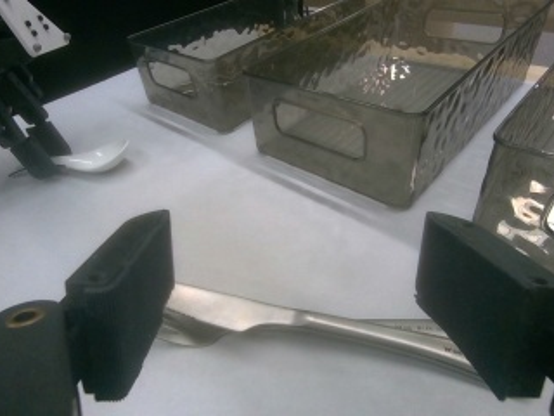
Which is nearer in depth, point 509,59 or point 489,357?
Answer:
Point 489,357
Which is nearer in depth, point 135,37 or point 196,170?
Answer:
Point 196,170
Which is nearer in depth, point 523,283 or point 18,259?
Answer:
Point 523,283
